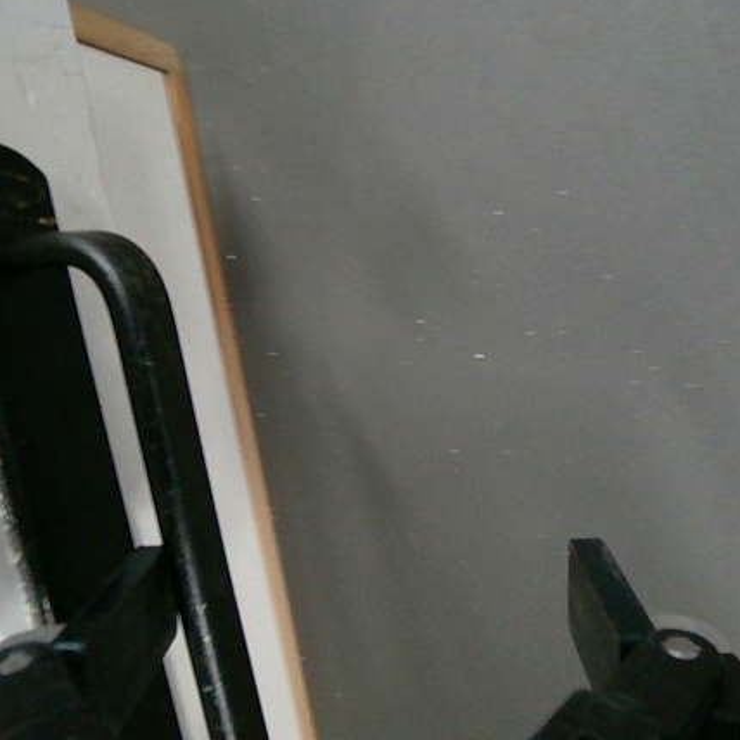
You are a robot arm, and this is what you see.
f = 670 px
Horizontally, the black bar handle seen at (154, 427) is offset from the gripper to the left.
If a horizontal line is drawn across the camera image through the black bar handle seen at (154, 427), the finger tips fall below it.
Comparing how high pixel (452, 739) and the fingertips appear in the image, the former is lower.
